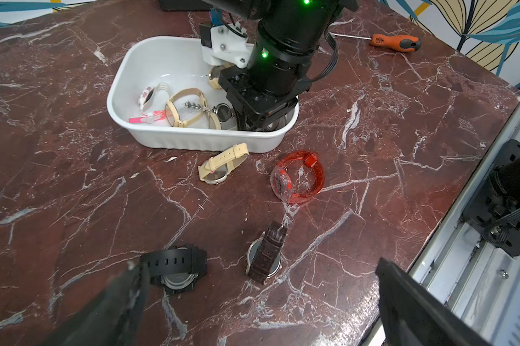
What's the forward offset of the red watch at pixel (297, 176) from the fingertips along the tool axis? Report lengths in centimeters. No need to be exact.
Approx. 22 cm.
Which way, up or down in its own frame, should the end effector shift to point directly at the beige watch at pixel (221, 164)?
For pointing at the beige watch at pixel (221, 164), the required vertical shift in gripper coordinates is down.
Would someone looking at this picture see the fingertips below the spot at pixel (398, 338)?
No.
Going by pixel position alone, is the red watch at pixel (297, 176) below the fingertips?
No.
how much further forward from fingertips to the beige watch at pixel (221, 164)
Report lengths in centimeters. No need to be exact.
The beige watch at pixel (221, 164) is 19 cm ahead.
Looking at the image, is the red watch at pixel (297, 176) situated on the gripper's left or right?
It's right for the red watch at pixel (297, 176).
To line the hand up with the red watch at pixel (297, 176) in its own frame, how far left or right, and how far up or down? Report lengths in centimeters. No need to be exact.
To line the gripper up with the red watch at pixel (297, 176) in its own frame, it should move 5 cm right and 11 cm down.
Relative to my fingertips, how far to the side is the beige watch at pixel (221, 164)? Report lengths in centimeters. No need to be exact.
Looks like 5 cm left.
